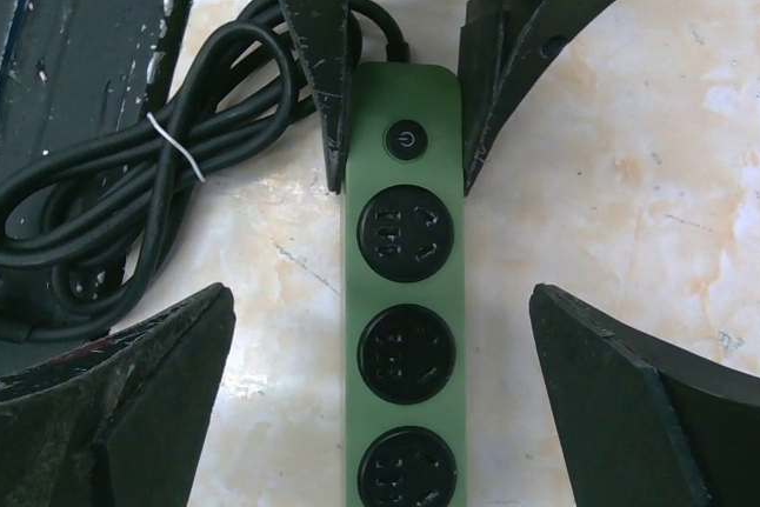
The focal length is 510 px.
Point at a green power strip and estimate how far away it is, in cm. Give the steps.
Pixel: (404, 180)
Endpoints: (344, 286), (464, 284)
Size in the image = √((464 − 344)² + (286 − 284)²) = 120 px
Real size ≈ 4.5 cm
Distance from the camera = focal length × real size / size in the image = 510 × 4.5 / 120 = 19.1 cm
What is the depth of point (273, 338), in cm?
21.8
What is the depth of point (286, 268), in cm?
22.1
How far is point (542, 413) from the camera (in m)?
0.219
